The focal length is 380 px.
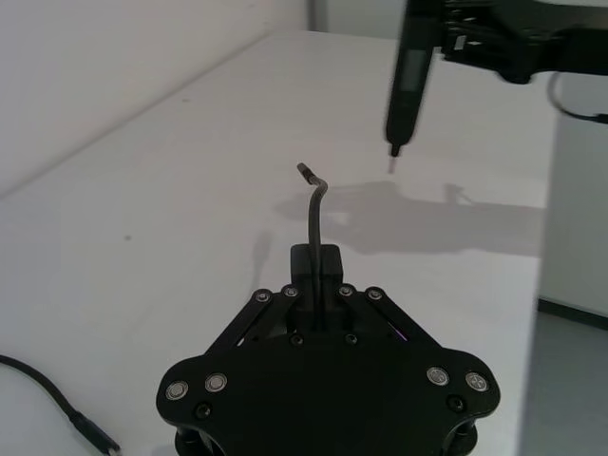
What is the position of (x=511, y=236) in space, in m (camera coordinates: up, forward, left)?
(-0.003, 0.315, -0.175)

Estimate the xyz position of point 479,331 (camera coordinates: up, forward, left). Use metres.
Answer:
(-0.068, 0.255, -0.119)

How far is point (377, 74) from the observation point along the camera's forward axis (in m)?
0.564

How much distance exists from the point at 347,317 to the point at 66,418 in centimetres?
20.0

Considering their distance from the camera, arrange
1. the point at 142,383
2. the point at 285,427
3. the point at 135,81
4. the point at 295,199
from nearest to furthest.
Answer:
the point at 285,427
the point at 142,383
the point at 295,199
the point at 135,81

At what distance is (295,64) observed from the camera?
0.610 metres

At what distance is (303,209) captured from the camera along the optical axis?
0.354 m

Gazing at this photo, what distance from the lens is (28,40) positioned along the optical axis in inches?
14.87

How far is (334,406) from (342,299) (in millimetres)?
57

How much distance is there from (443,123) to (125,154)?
1.253 feet

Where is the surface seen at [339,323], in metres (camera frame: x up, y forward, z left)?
(-0.035, 0.145, -0.014)

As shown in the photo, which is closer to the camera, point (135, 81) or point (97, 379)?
point (97, 379)

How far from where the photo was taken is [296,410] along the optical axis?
0.300 feet

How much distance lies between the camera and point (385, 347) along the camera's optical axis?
109 mm

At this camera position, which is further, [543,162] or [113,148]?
[113,148]

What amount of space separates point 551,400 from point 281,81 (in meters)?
1.042

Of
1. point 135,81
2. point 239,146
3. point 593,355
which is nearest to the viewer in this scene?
point 239,146

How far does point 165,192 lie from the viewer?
386 millimetres

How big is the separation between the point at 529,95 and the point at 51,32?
0.576 m

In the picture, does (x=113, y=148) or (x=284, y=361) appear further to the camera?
(x=113, y=148)

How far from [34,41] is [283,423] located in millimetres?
470

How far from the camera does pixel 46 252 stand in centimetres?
33.3

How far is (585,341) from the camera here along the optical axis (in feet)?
3.548
